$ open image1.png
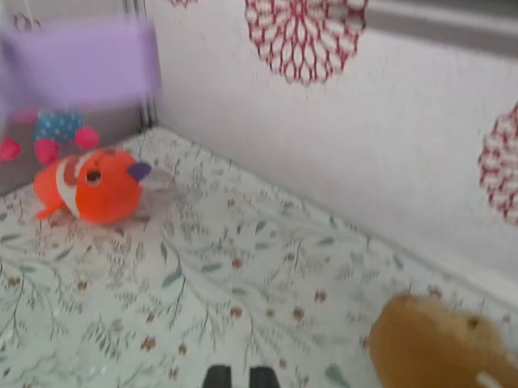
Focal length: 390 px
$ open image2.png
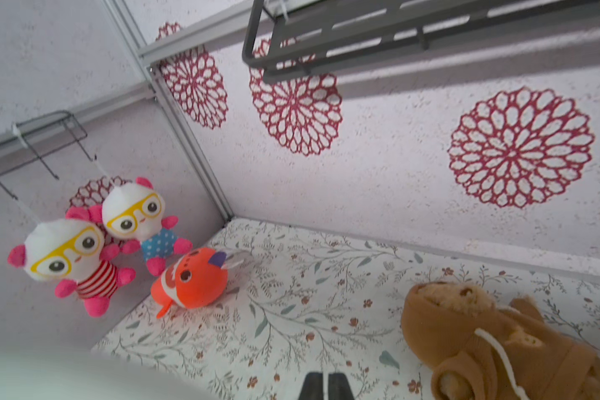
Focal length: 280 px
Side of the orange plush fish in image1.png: left.
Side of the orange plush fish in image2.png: left.
